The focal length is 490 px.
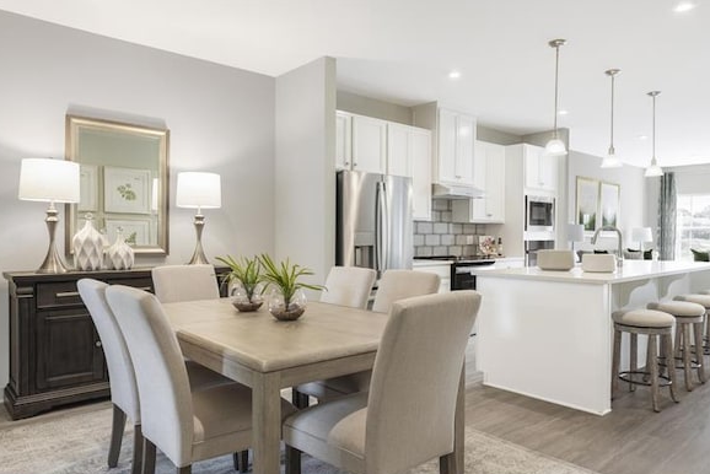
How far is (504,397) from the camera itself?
3404mm

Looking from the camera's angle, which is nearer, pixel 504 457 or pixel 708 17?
pixel 504 457

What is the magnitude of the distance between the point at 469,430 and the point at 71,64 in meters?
3.68

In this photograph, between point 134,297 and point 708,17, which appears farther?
point 708,17

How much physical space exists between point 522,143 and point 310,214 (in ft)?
13.8

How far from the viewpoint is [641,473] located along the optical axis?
2264 millimetres

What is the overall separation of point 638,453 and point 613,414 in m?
0.58

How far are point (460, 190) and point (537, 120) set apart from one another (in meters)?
1.63

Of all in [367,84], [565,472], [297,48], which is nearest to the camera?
[565,472]

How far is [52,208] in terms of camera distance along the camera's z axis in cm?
332

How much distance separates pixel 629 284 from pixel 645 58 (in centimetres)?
186

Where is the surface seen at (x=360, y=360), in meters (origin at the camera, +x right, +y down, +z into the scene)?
(0.02, 0.44, 1.77)

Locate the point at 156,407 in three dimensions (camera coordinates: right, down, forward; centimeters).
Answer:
(-70, 60, 175)

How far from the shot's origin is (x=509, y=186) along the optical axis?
6.50m

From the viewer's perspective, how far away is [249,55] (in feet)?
13.6

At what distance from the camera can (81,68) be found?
3.67 meters

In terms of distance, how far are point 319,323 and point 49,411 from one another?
2151 mm

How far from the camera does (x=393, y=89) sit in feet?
16.4

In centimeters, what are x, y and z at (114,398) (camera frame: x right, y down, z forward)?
(-109, 73, 227)

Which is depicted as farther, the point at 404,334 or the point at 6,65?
the point at 6,65

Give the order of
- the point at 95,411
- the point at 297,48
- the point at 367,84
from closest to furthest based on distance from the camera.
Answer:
the point at 95,411
the point at 297,48
the point at 367,84

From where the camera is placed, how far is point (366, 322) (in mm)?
2189

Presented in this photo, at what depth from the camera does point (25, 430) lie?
2.85 meters
